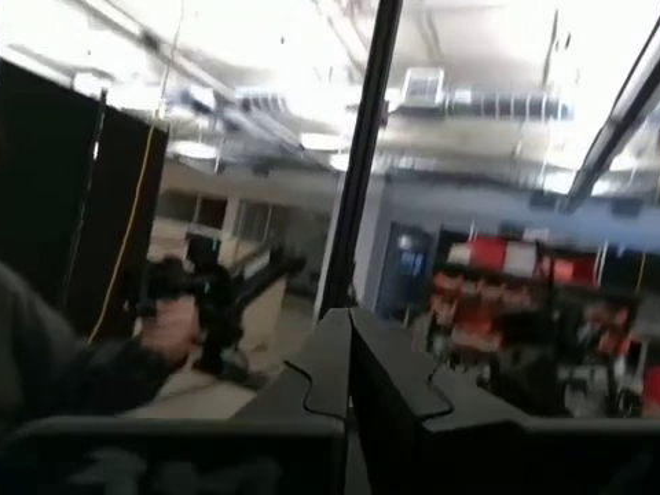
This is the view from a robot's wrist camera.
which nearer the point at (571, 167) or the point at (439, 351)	the point at (439, 351)
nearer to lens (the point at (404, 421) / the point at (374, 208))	the point at (404, 421)
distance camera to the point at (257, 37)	330 centimeters
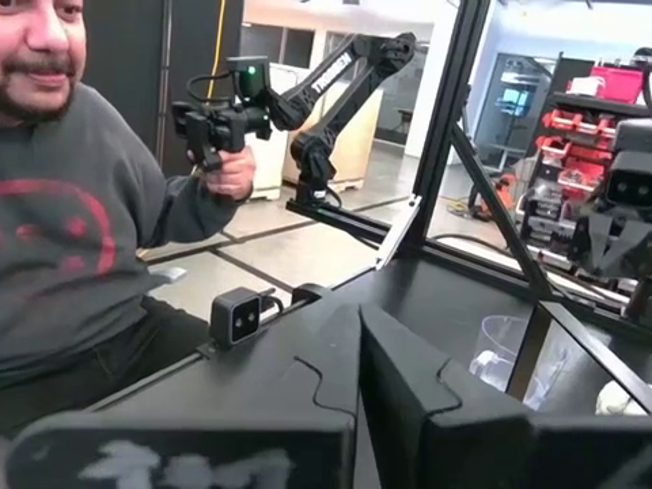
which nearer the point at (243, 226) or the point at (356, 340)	the point at (356, 340)
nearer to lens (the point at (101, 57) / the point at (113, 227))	the point at (113, 227)
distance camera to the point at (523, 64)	442 centimeters
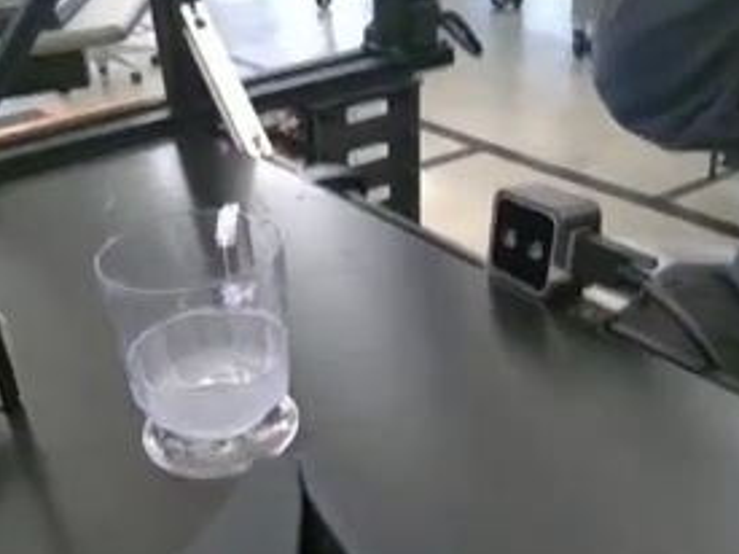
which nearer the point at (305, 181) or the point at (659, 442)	the point at (659, 442)
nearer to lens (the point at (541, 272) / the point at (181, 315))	the point at (181, 315)
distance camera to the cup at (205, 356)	32 centimeters
